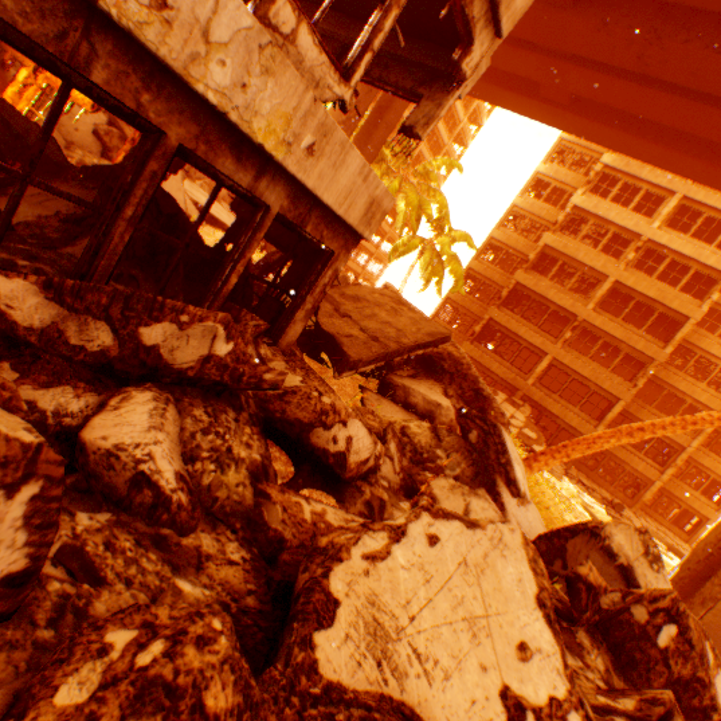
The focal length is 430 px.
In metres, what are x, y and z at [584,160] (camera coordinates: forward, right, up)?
(36.74, 18.37, 16.52)

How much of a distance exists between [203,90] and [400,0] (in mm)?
2380

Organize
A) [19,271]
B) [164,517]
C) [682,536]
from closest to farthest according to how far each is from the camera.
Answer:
[164,517] < [19,271] < [682,536]

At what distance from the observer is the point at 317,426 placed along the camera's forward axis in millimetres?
4090

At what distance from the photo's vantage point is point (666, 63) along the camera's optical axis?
55.7 ft

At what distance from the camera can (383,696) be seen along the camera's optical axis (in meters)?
2.13

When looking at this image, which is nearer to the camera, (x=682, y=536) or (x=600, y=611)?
(x=600, y=611)

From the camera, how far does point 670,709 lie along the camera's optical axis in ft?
8.44

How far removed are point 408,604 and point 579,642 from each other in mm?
1822

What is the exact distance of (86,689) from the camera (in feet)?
5.45

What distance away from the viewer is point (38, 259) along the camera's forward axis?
140 inches

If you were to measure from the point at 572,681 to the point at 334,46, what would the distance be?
8750 millimetres

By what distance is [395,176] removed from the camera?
2562 centimetres

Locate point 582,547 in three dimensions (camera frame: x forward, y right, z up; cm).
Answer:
(534, 264, -224)

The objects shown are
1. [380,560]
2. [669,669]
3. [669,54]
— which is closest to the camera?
[380,560]

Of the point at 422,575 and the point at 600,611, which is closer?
the point at 422,575

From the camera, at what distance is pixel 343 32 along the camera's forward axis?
7.06 metres

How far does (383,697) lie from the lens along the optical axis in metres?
2.12

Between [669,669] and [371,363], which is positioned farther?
[371,363]

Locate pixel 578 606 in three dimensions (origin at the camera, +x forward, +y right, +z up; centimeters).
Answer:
(348, 169, -193)

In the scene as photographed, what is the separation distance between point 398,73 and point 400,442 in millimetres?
5679

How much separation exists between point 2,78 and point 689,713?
16914 mm

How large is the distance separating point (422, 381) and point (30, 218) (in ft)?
26.8
